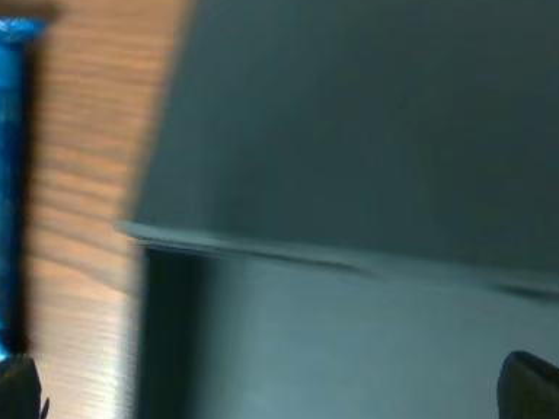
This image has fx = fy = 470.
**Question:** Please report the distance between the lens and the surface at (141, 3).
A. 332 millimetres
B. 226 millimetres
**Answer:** B

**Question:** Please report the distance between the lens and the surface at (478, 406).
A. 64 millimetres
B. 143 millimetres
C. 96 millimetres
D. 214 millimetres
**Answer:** D

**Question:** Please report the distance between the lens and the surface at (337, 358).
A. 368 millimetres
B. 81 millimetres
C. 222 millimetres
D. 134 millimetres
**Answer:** C

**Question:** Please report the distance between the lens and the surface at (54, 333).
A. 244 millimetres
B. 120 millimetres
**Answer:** A

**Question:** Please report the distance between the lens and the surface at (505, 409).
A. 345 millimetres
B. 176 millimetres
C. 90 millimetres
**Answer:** C

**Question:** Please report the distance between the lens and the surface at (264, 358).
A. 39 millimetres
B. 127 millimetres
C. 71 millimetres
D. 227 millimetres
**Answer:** D

